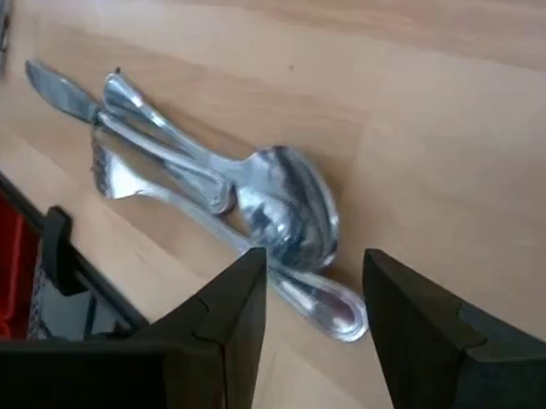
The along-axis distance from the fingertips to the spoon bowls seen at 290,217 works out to 1.1 in.
